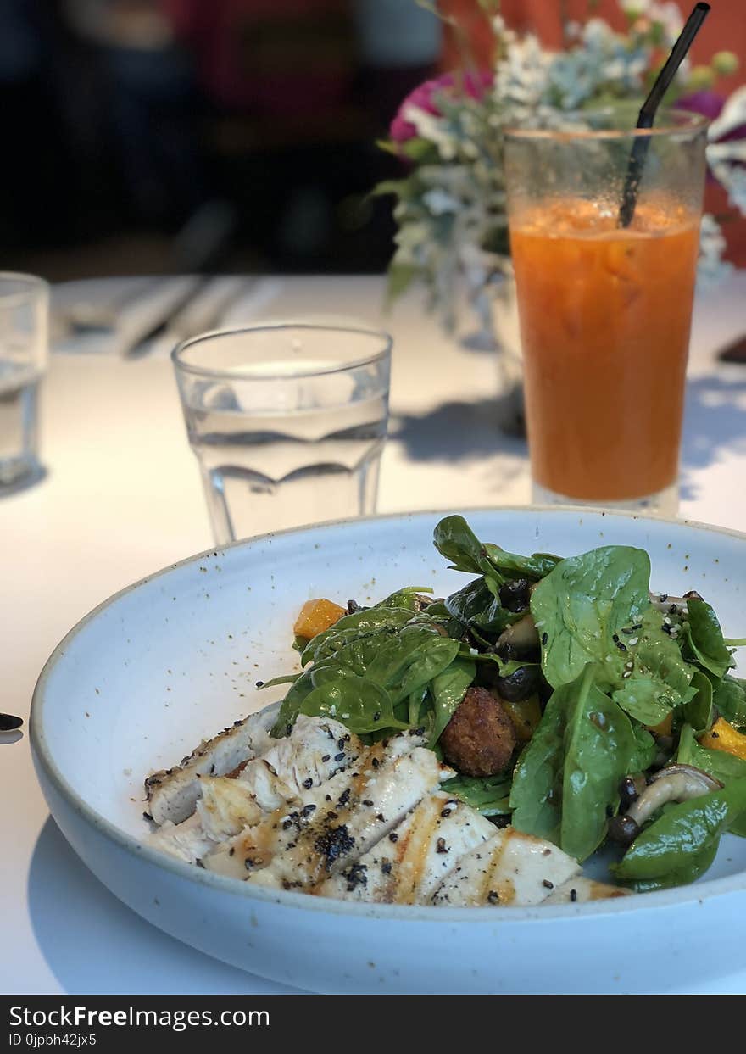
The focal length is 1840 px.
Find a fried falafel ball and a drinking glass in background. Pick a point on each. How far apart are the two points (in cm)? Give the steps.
Fried falafel ball: pixel (478, 734), depth: about 51.1 cm
Drinking glass in background: pixel (604, 303), depth: about 69.1 cm
Difference in the image plane: about 15.3 cm
Depth difference = 69.1 - 51.1 = 18.0 cm
Total distance = sqrt(difference in the image plane^2 + depth difference^2) = sqrt(15.3^2 + 18.0^2) = 23.6 cm
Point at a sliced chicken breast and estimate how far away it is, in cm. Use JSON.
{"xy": [334, 819], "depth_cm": 48.7}
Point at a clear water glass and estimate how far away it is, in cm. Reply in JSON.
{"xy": [286, 424], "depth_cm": 68.8}
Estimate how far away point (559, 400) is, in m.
0.716
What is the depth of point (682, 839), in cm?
47.5
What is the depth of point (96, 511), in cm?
77.5
